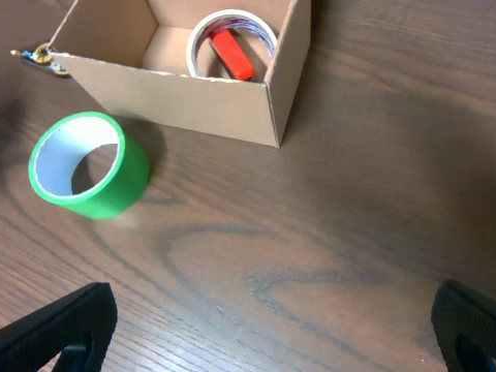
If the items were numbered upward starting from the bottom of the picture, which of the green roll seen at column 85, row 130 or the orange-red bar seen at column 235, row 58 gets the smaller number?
the green roll

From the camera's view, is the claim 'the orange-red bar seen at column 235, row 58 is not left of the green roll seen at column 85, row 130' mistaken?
no

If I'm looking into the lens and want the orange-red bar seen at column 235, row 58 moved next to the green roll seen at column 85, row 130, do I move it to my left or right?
right

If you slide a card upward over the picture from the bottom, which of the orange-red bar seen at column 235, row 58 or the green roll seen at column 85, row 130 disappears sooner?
the green roll

